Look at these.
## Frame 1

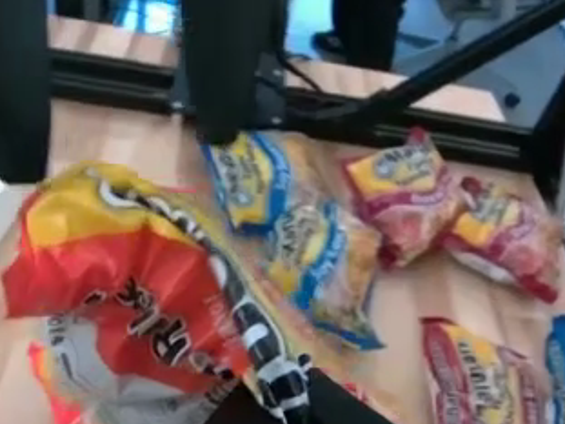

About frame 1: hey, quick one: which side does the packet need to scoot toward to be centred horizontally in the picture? left
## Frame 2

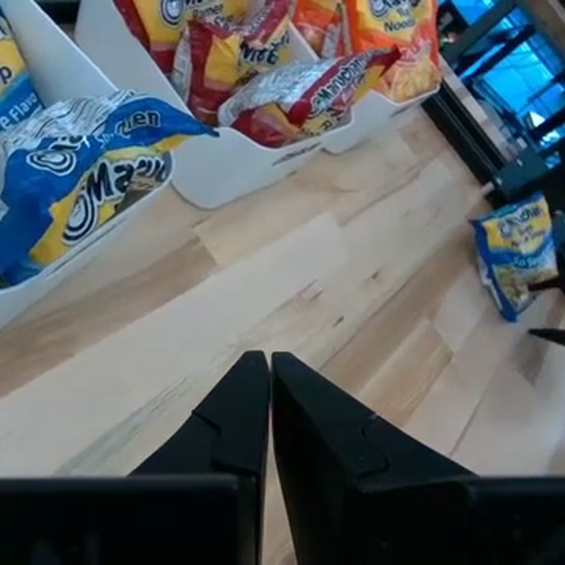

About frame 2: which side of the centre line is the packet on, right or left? right
